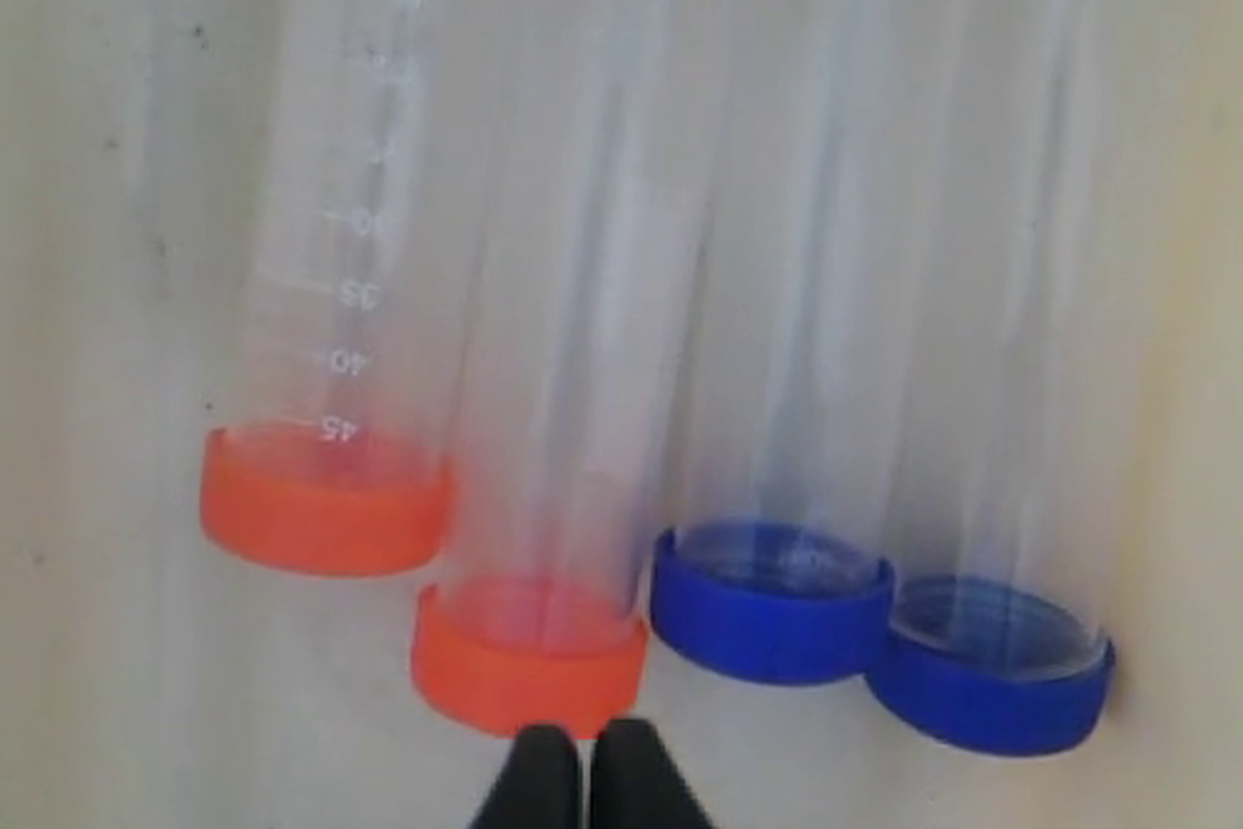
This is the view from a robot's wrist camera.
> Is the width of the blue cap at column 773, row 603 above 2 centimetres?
Yep
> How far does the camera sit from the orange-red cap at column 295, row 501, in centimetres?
Approximately 15.9 centimetres.
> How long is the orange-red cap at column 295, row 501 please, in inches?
Maybe 1.3 inches.
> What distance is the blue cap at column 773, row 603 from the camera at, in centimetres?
The camera is 16.2 centimetres from the blue cap at column 773, row 603.
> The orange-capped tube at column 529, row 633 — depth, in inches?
It's roughly 6.6 inches from the lens.
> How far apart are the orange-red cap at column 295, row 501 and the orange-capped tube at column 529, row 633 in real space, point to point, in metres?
Estimated: 0.036 metres.
